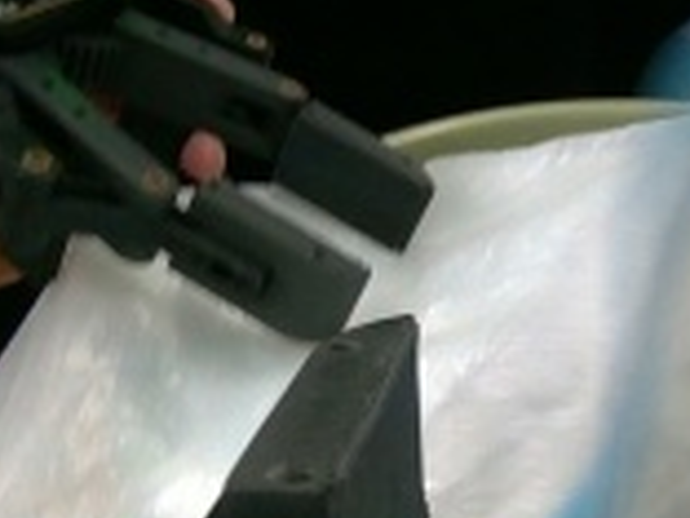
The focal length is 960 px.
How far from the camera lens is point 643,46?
5.673 feet

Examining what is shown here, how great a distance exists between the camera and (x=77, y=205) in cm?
23.1

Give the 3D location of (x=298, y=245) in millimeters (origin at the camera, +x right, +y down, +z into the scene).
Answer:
(-9, -3, 228)

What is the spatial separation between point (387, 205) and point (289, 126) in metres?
0.032

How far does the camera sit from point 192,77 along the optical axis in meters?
0.260

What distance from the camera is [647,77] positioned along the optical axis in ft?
5.755

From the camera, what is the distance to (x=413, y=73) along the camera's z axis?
1563 millimetres

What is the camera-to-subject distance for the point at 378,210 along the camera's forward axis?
259 mm

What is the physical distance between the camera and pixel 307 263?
0.226m

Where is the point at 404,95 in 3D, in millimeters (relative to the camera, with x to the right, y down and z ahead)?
(101, -259, 1571)

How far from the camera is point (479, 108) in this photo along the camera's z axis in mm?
1656

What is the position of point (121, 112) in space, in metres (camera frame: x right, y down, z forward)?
(-0.055, -0.037, 0.269)

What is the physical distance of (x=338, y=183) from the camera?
0.859 ft
